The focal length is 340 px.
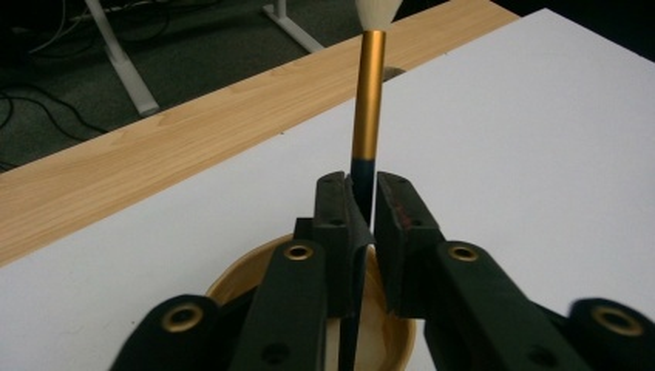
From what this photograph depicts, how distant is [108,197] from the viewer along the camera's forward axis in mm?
249

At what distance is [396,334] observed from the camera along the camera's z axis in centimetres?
11.1

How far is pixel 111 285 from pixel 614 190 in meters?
0.36

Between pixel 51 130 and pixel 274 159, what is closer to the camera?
pixel 274 159

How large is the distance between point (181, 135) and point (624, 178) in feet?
1.20

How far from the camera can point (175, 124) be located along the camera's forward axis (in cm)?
29.6

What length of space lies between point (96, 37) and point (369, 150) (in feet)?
6.08

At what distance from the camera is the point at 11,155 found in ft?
3.60

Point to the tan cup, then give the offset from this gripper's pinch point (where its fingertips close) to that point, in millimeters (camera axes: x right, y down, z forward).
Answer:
(232, 282), offset (-40, 23, -8)

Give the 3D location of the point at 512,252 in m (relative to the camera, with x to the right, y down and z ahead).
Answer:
(0.122, 0.044, 0.221)

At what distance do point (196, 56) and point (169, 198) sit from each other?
4.597ft

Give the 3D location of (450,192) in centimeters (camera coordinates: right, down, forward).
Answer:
(9.0, 0.5, 24.7)

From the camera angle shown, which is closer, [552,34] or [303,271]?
[303,271]

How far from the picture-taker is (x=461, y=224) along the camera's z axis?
0.23m

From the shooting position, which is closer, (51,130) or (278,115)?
(278,115)

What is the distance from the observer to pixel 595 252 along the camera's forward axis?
0.23m

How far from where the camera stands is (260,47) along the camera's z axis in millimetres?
1499

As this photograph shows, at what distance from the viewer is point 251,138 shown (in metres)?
0.29
